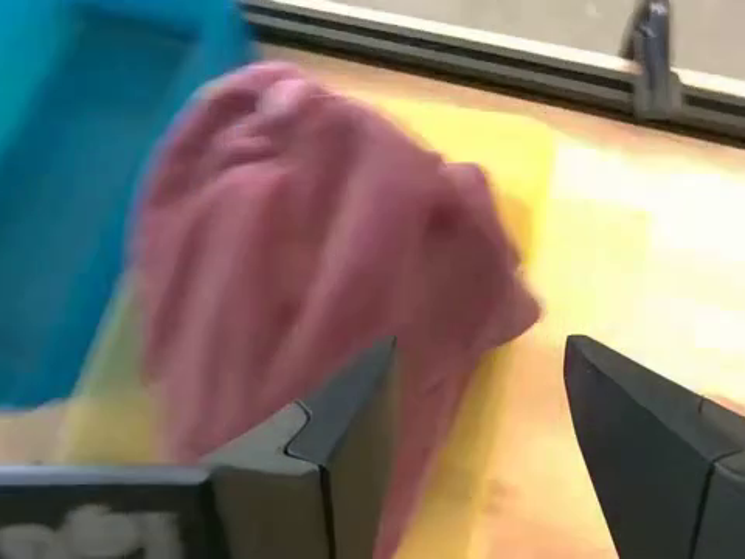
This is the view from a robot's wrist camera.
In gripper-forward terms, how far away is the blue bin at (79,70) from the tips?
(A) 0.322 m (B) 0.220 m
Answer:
(A) 0.322 m
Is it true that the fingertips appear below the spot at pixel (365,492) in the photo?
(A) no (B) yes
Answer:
(A) no
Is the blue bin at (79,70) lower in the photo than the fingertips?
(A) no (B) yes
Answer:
(A) no
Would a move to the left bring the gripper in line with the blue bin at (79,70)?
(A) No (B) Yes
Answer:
(B) Yes
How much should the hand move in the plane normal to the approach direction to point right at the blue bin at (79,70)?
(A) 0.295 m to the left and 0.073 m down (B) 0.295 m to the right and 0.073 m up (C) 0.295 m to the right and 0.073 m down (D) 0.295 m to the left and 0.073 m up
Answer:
(D) 0.295 m to the left and 0.073 m up
